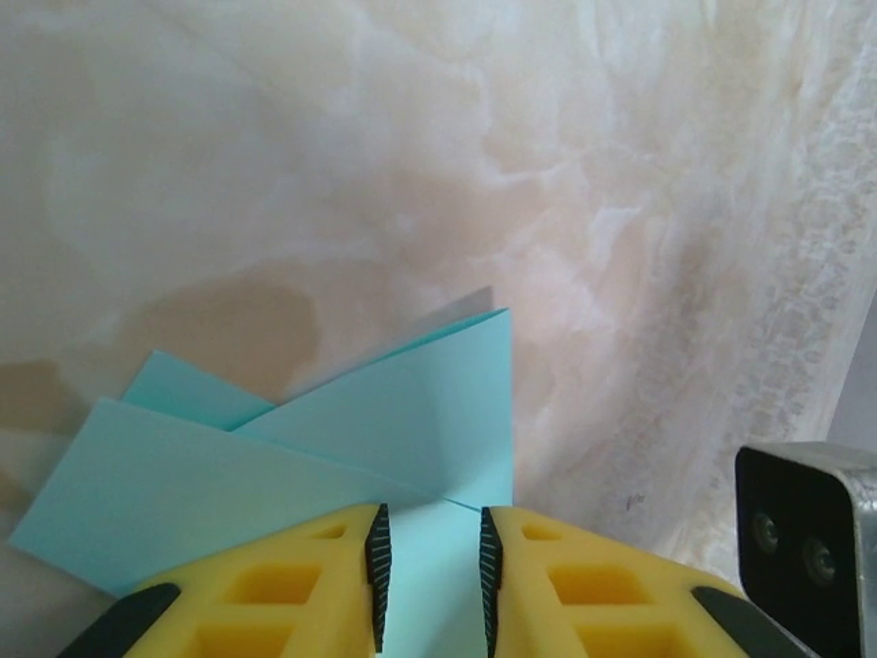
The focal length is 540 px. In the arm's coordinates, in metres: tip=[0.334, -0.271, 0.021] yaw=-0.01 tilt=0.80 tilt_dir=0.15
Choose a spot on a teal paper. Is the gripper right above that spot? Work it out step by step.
Teal paper: pixel (154, 492)
Where the gripper would land: (408, 513)
Offset right in the picture: about -0.039 m
Offset up in the picture: about 0.024 m
Picture right, in the arm's axes = (cos(yaw), sin(yaw)) = (cos(-0.01), sin(-0.01)) = (1.000, -0.010)
Picture up, in the arm's axes = (-sin(yaw), cos(yaw)) = (0.010, 1.000)
Move = offset right * picture right + offset up * picture up = -0.039 * (1.000, -0.010) + 0.024 * (0.010, 1.000) = (-0.039, 0.024) m
New position = tip + move = (0.334, -0.271) + (-0.039, 0.024) = (0.295, -0.247) m
Distance to move = sqrt((-0.039)^2 + 0.024^2) = 0.046 m
Lined up (within 0.02 m)? 0.046 >= 0.02, so no
